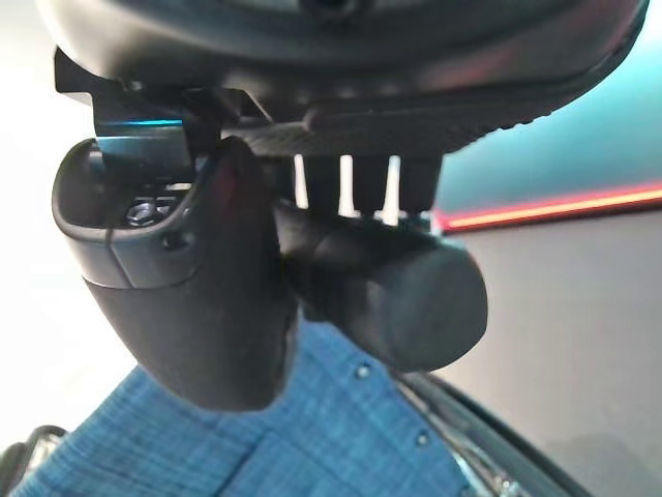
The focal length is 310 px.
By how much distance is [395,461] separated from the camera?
21.1 cm

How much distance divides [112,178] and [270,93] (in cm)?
3.6

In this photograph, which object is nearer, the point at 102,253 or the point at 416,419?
the point at 102,253

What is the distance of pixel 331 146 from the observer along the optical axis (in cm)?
7.5

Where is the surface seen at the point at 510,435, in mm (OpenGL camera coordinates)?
(136, -135, -241)

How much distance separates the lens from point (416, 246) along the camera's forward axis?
7.8cm

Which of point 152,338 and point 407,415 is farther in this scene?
point 407,415

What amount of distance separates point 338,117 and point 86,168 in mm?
50

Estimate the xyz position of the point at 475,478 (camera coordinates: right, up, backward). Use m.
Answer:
(0.110, -0.170, -0.243)

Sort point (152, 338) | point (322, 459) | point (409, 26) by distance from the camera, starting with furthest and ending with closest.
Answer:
point (322, 459) → point (152, 338) → point (409, 26)

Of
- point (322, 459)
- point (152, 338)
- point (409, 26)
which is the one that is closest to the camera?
point (409, 26)

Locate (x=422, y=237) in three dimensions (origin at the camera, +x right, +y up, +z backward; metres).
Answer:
(0.024, 0.005, -0.081)

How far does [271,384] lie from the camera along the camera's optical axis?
9.1cm

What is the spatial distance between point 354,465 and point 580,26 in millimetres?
230

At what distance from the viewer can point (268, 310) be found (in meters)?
0.08

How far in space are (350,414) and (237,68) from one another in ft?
0.67

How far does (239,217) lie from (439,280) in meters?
0.05

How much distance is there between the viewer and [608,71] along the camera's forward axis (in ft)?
0.19

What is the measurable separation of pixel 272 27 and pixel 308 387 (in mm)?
187

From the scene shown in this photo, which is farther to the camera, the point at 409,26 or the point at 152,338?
the point at 152,338

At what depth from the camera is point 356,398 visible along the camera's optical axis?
0.673 ft

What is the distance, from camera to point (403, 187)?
10.8cm

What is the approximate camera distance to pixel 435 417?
23.4 centimetres
